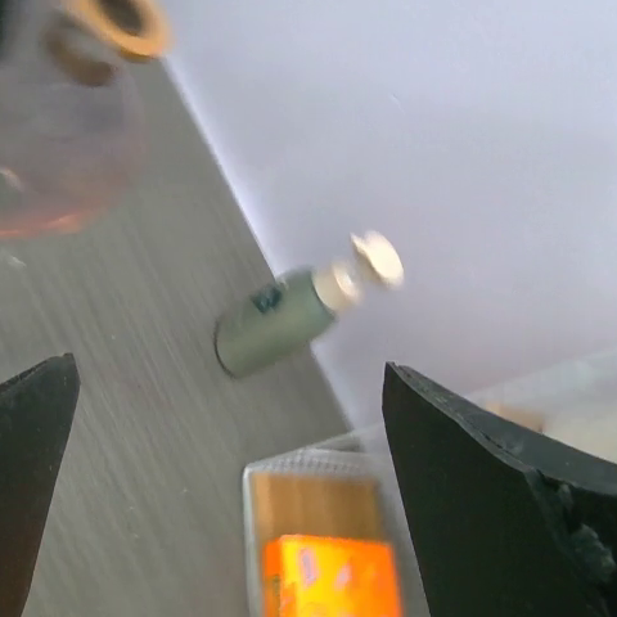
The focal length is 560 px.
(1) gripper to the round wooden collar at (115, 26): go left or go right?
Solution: left
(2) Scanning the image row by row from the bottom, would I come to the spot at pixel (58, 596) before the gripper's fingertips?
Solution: yes
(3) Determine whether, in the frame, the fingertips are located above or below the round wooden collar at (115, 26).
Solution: below
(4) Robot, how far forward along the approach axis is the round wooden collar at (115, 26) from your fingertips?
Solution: 41 centimetres
